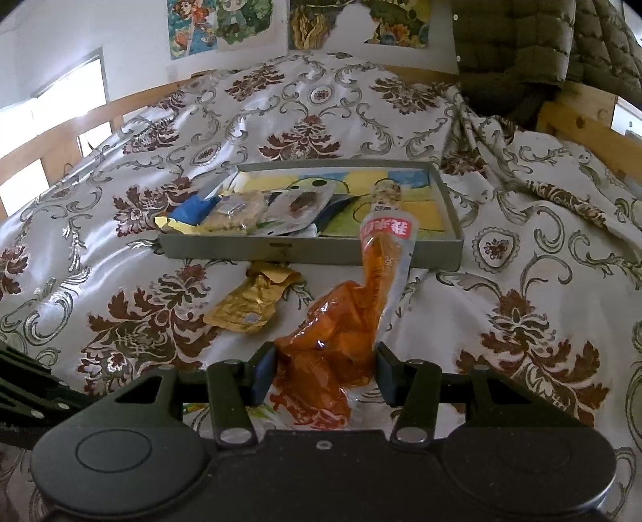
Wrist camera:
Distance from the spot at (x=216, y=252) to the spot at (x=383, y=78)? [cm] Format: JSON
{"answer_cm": 63.3}
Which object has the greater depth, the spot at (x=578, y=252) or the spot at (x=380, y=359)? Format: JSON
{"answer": "spot at (x=578, y=252)"}
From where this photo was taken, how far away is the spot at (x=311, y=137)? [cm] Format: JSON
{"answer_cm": 58.7}
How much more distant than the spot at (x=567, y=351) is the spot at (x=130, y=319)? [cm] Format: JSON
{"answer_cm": 6.7}
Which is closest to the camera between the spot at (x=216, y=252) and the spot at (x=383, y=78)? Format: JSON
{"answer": "spot at (x=216, y=252)"}
